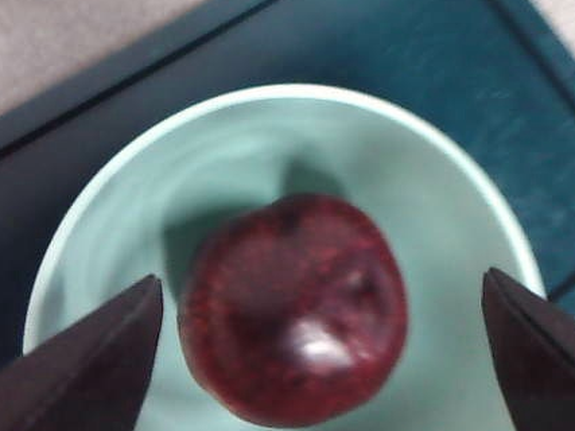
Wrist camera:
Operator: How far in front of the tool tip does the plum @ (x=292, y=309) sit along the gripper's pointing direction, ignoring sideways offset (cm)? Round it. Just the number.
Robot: 2
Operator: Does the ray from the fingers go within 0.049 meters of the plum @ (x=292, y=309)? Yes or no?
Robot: yes
